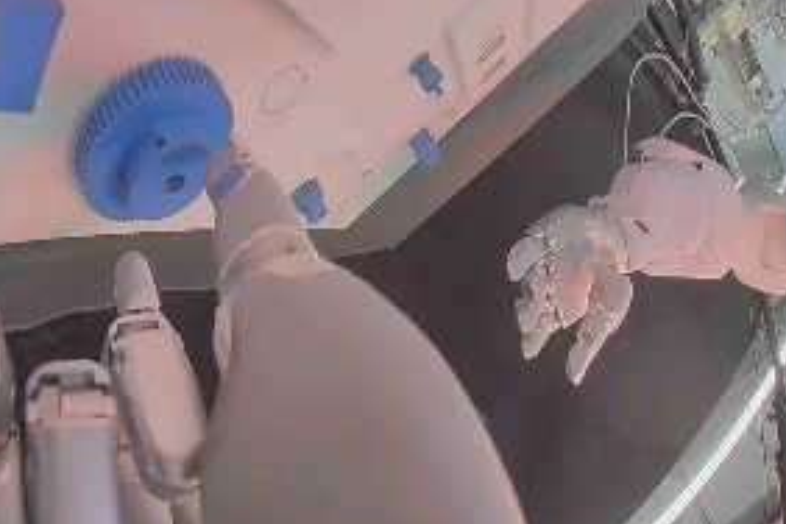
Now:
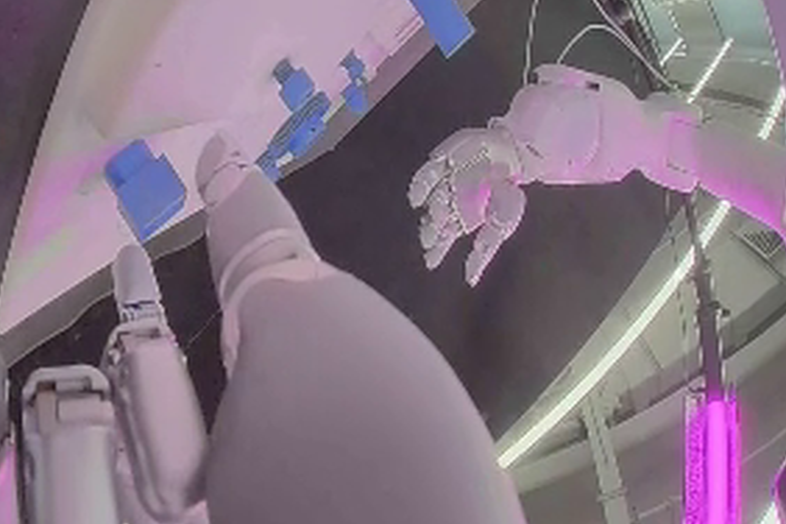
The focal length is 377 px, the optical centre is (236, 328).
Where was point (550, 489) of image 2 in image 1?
out of view
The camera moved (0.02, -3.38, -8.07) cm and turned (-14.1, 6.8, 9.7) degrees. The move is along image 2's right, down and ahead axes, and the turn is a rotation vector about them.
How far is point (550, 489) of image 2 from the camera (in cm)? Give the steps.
Same point in image 1: out of view, so can't triangulate
Depth by eye ≈ 210.3 cm
